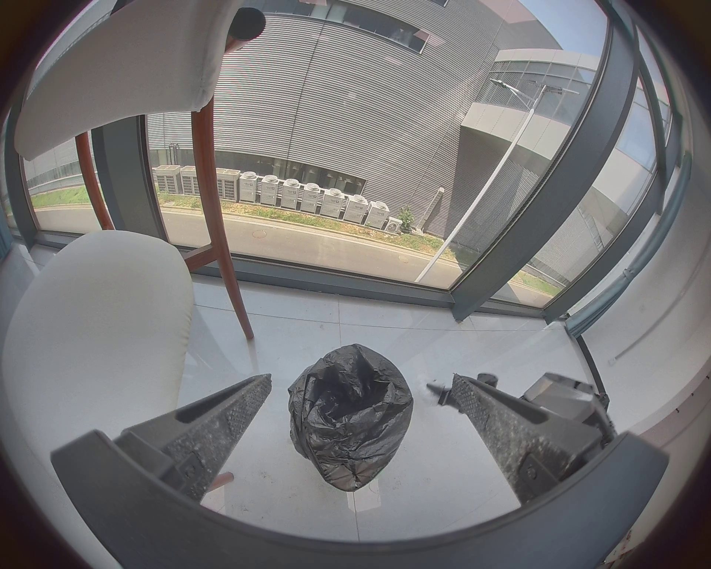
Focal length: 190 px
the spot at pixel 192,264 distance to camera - 25cm
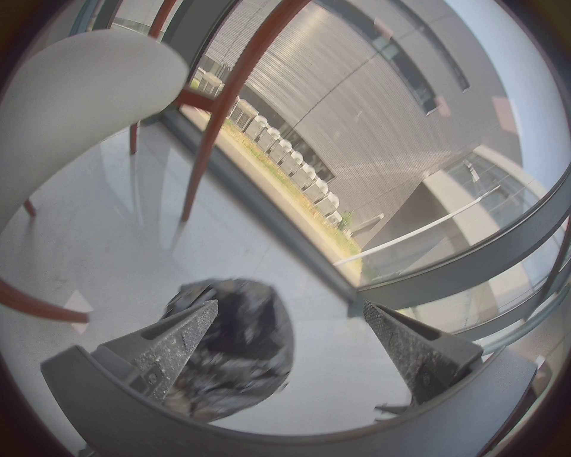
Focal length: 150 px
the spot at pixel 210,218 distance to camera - 53cm
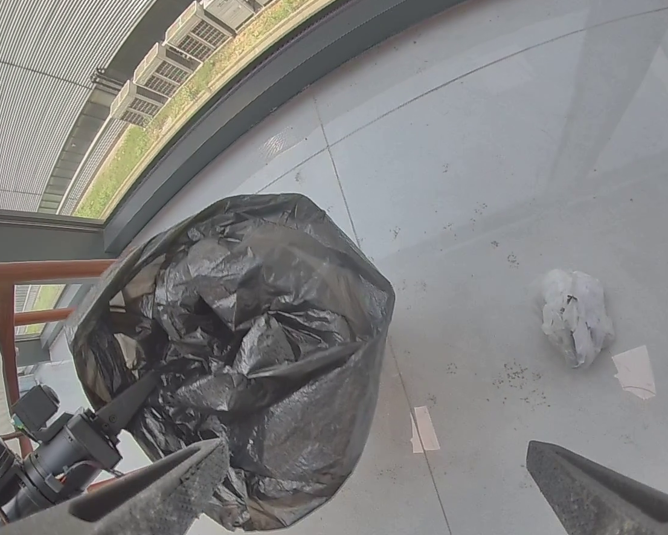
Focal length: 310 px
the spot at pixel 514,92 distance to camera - 36cm
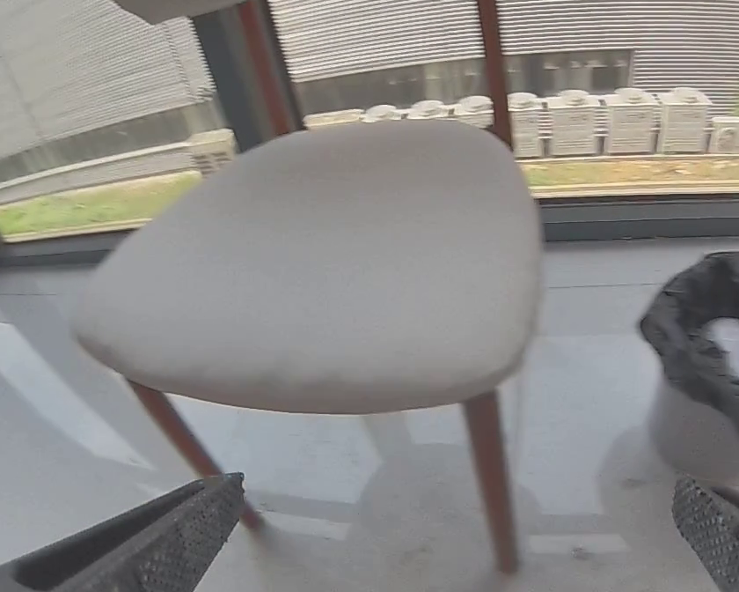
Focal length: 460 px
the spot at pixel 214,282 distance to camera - 35cm
